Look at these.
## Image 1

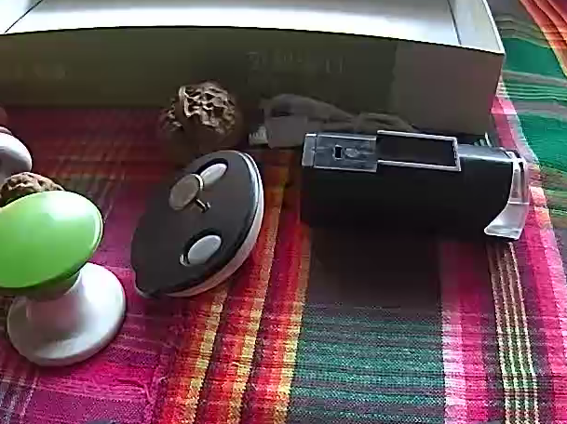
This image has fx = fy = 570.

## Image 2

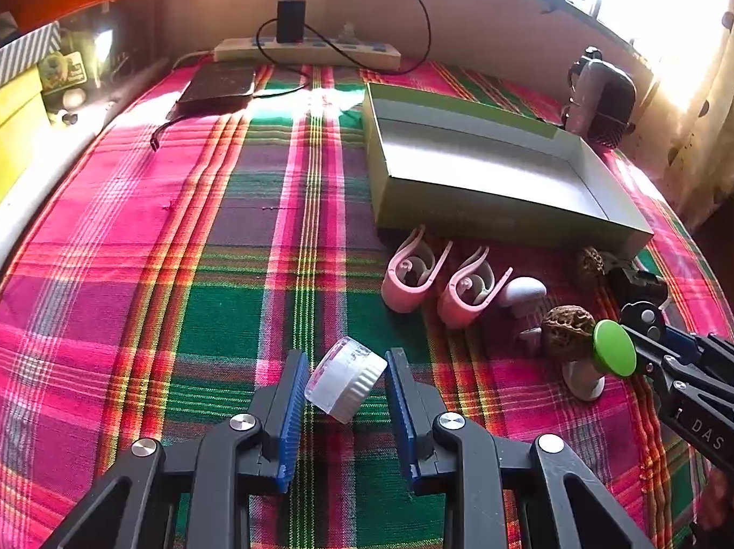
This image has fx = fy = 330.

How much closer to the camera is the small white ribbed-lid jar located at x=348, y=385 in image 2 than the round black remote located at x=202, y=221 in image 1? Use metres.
0.04

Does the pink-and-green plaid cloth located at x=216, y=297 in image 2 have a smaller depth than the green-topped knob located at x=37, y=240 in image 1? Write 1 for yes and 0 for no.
0

